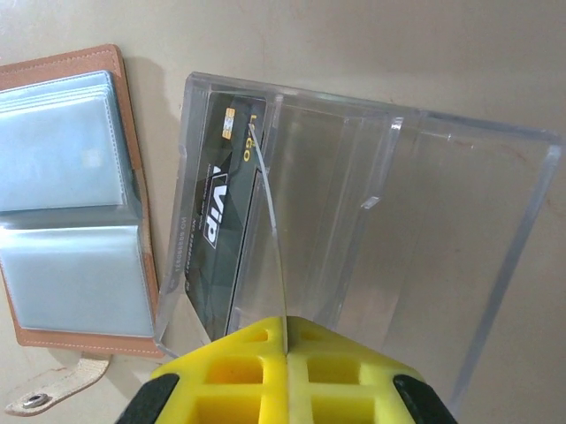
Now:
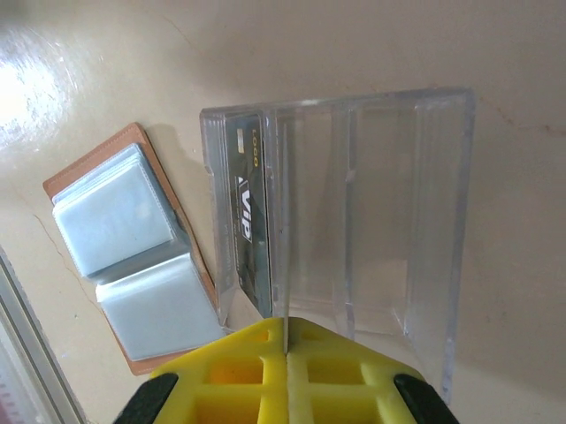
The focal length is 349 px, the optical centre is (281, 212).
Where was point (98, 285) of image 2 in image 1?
[2, 228]
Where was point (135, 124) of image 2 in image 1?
[114, 48]
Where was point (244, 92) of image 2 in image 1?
[269, 60]
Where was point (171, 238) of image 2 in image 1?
[120, 202]
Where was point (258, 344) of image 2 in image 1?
on the gripper
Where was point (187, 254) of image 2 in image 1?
[134, 227]
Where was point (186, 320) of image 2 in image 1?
[108, 301]
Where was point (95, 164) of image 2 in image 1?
[41, 78]
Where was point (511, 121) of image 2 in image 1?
[554, 203]
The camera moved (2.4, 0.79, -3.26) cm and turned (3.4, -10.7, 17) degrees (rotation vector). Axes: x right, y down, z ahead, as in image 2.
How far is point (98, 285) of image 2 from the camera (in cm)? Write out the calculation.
Match in image 1: (2, 228)
Lens distortion: small
With the camera's turn undone = (2, 228) rotated by (-3.4, 10.7, -17) degrees = (110, 309)
Parallax in y = 309 - 285 = 24 px
Pixels from centre = 309 - 212 = 97 px
Depth = (focal length * move down - pixels from centre * move ahead) / parallax = (349 * 0.79 - 97 * (-3.26)) / 24 = (275.71 - (-316.22)) / 24 = 591.93 / 24 = 24.7 cm
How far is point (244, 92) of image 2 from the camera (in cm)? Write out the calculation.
Match in image 1: (269, 60)
Lens distortion: small
With the camera's turn undone = (269, 60) rotated by (-3.4, 10.7, -17) degrees = (293, 84)
Parallax in x = 293 - 244 = 49 px
Pixels from centre = 293 - 281 = 12 px
Depth = (focal length * move right - pixels from centre * move ahead) / parallax = (349 * 2.4 - 12 * (-3.26)) / 49 = (837.6 - (-39.12)) / 49 = 876.72 / 49 = 17.9 cm
